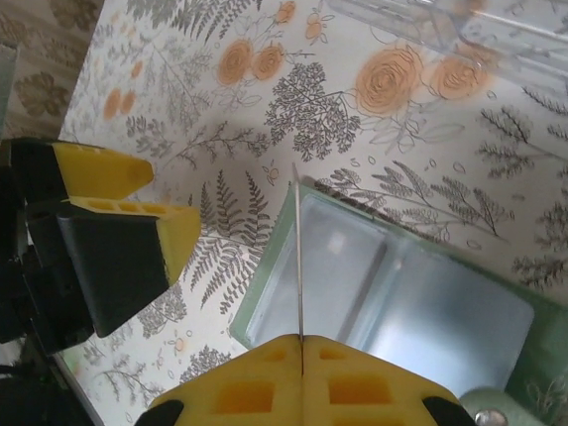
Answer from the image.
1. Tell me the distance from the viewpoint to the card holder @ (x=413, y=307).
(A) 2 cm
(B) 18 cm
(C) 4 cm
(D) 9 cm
(B) 18 cm
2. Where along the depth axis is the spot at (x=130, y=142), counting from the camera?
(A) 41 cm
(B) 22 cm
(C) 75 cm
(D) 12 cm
(A) 41 cm
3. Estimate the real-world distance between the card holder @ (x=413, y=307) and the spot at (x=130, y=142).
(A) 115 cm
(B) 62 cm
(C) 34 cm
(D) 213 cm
(C) 34 cm
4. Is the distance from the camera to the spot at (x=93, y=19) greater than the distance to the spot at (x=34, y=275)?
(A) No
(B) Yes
(B) Yes
